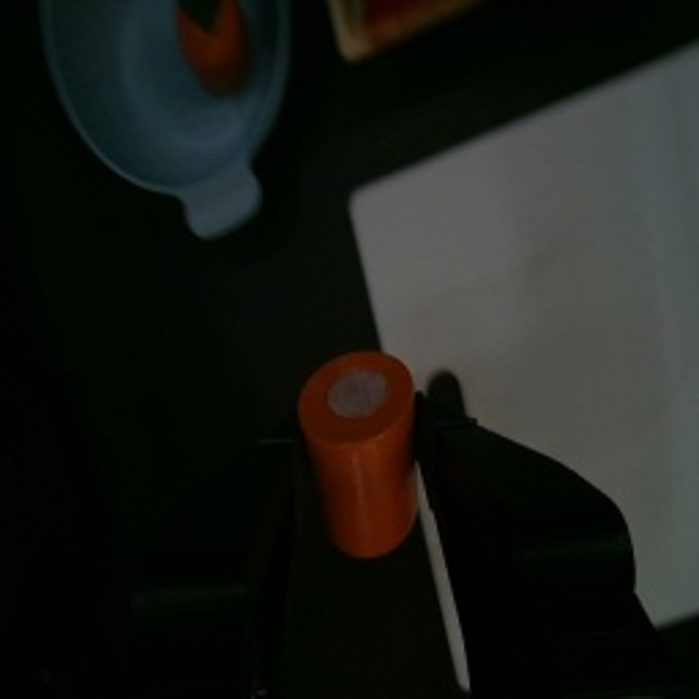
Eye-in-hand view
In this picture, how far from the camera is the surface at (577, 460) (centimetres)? 34.8 centimetres
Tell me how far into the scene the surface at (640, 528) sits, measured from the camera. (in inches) 13.9 inches
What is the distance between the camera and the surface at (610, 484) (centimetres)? 35.0 centimetres
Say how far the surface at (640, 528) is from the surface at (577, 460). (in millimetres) 71 millimetres
